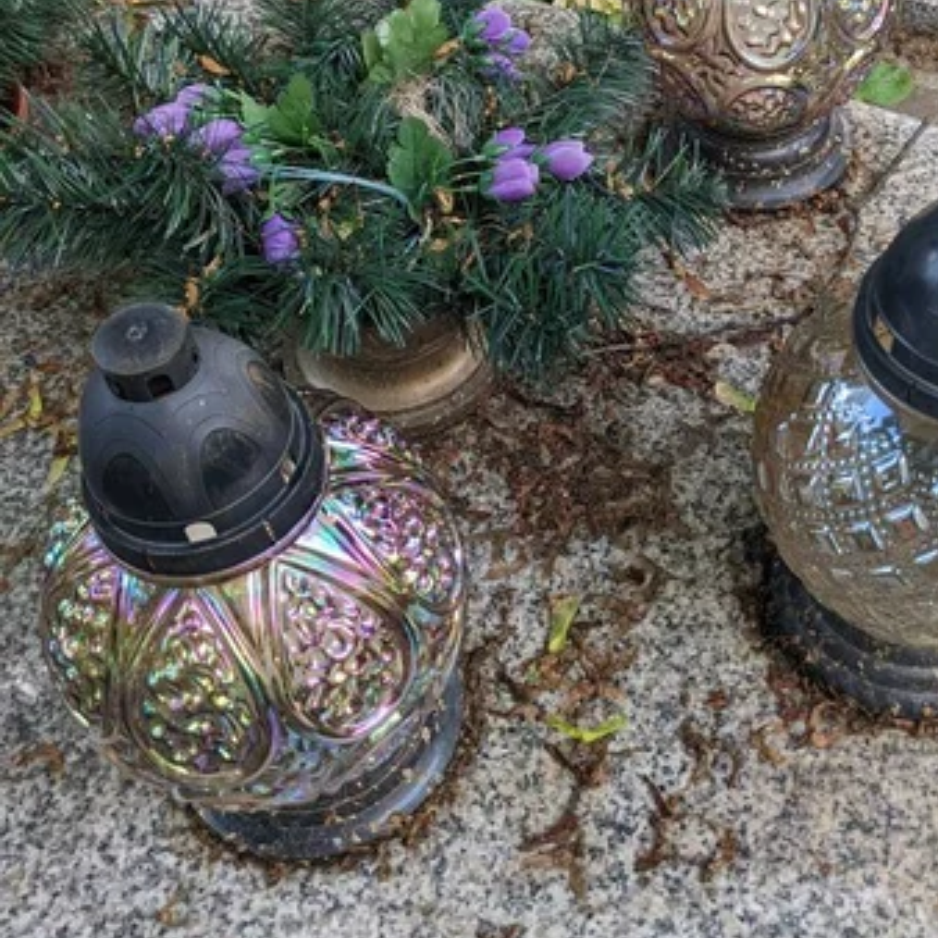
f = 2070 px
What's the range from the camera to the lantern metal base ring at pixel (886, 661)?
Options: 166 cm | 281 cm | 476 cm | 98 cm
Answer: 98 cm
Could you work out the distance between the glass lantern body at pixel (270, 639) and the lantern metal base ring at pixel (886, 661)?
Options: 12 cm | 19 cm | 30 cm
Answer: 30 cm
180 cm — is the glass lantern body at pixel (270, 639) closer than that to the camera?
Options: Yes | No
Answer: Yes
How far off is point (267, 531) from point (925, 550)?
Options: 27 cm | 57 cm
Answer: 27 cm
